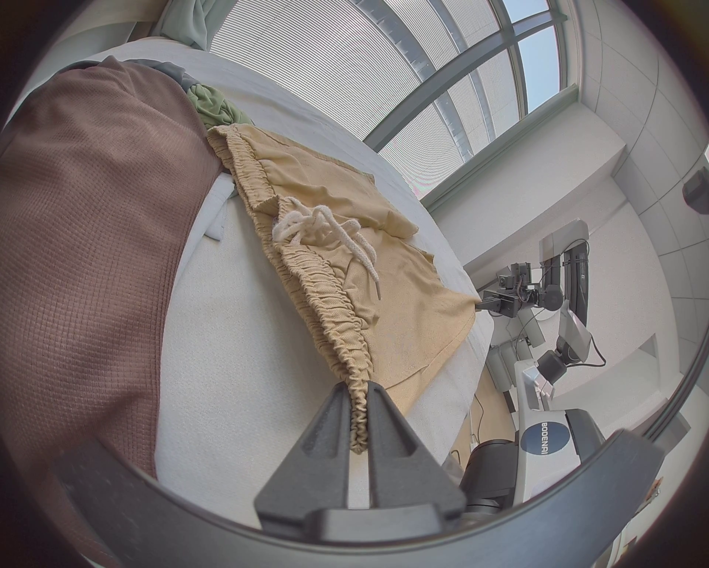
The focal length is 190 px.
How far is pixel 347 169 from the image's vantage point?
1.317 ft

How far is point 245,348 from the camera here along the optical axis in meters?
0.11

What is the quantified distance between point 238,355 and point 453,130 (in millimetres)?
2061

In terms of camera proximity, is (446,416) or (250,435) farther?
(446,416)

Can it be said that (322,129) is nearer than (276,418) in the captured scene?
No

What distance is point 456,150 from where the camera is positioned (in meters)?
1.49

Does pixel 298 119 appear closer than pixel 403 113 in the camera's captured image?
Yes

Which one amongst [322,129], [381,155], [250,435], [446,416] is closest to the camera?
[250,435]

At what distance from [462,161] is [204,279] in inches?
91.58

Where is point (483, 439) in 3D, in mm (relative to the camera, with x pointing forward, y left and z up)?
(1041, -1001, -1203)

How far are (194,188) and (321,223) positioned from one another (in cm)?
10.4

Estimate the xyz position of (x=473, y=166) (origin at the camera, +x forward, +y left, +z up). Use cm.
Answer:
(163.0, -127.1, 125.6)

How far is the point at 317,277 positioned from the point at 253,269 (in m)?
0.07

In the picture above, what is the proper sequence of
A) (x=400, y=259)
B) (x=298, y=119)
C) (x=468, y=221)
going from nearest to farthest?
(x=400, y=259), (x=298, y=119), (x=468, y=221)

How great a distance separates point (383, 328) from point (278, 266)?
0.420 feet

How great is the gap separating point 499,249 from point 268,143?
242.2cm

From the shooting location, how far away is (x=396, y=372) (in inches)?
6.90

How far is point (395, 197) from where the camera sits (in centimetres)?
69.4

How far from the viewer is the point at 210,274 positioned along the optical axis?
0.11 meters

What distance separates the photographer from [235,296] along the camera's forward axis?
0.12 m

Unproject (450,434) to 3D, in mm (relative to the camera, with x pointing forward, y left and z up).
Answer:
(201, -130, -204)

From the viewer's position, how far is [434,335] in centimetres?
25.5

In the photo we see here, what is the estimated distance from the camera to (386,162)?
125.9 centimetres
